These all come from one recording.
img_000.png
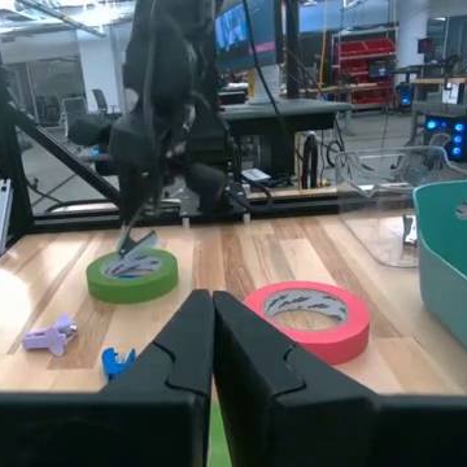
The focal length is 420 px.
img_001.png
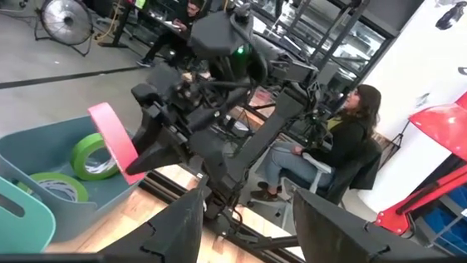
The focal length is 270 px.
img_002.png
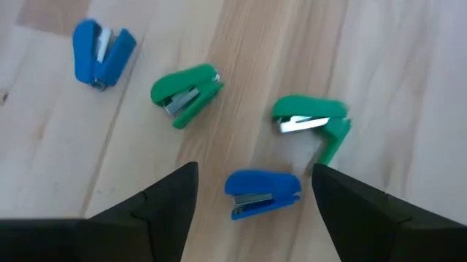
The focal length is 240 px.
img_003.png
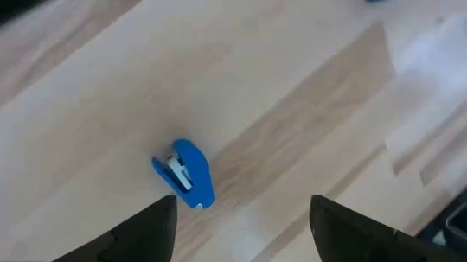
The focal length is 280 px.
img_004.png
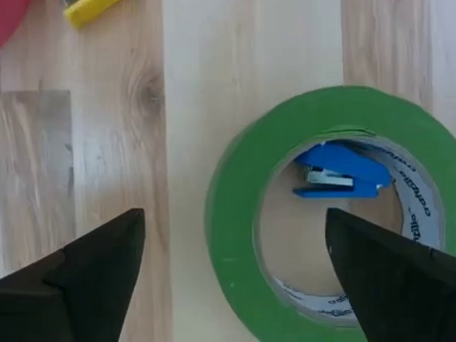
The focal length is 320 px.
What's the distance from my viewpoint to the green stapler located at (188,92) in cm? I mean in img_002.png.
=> Roughly 13.1 centimetres.
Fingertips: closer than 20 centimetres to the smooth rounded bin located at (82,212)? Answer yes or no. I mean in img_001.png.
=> No
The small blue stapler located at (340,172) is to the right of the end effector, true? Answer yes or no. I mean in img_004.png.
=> Yes
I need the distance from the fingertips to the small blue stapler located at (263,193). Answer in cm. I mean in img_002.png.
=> It's 1.7 centimetres.
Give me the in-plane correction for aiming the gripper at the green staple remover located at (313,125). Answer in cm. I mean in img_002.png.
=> Approximately 3.2 centimetres right and 1.5 centimetres up.
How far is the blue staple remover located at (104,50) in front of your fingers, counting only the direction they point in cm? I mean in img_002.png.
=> Roughly 5.1 centimetres ahead of the tips.
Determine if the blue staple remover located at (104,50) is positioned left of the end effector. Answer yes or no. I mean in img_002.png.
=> Yes
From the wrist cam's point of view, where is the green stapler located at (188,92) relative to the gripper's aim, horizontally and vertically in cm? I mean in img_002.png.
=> Move 3.6 centimetres left and 3.0 centimetres up.
